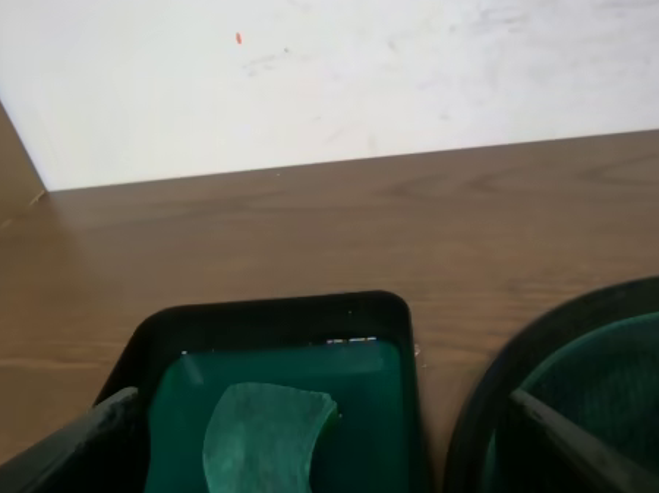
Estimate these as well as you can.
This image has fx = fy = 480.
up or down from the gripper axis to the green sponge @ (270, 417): down
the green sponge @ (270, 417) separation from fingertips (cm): 17.7
